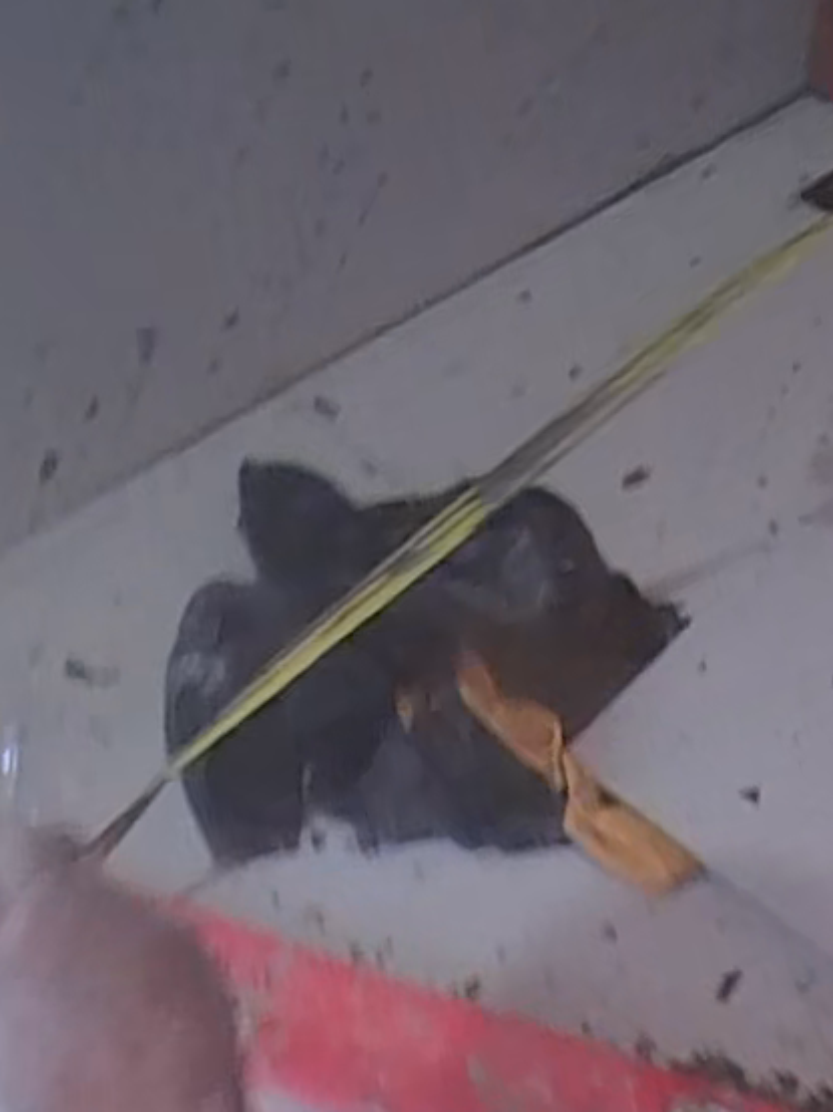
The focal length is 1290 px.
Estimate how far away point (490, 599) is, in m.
0.673
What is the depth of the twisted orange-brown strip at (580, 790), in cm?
63.6
